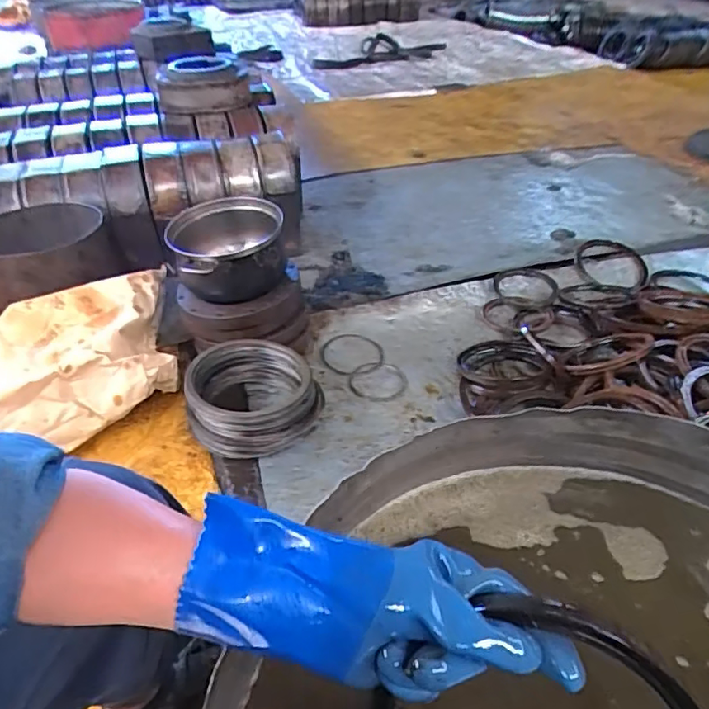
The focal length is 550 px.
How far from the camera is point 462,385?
1.025 meters

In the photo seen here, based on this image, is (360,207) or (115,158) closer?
(115,158)

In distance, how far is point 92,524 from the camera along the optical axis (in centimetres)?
31.1

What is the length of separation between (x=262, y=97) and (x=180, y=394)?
53.38 inches

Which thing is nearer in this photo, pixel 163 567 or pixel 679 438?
pixel 163 567

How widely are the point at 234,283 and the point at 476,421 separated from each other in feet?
1.949

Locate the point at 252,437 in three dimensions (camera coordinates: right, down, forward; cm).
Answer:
(-16.3, 13.2, 88.2)

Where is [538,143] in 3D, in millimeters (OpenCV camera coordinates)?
(834, -957, 2499)

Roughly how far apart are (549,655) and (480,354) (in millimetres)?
866

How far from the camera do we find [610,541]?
1.700 ft

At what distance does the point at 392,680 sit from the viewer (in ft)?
0.975

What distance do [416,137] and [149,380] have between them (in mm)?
2075

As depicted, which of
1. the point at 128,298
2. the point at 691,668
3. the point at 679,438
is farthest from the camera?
the point at 128,298

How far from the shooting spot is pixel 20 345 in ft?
3.034

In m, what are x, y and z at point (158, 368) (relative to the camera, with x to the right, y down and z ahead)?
(-0.357, 0.026, 1.001)

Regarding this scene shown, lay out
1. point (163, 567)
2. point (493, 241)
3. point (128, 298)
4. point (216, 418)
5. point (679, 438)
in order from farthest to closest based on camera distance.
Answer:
point (493, 241) → point (128, 298) → point (216, 418) → point (679, 438) → point (163, 567)

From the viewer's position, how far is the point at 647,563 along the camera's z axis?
0.505 m

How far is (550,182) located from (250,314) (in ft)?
4.804

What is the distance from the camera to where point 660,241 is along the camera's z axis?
165.4 cm

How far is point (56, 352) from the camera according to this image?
92.5 centimetres

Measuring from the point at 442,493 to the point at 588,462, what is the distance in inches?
6.16

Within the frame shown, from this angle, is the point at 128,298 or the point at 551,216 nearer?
the point at 128,298

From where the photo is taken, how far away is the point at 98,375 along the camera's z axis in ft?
3.077
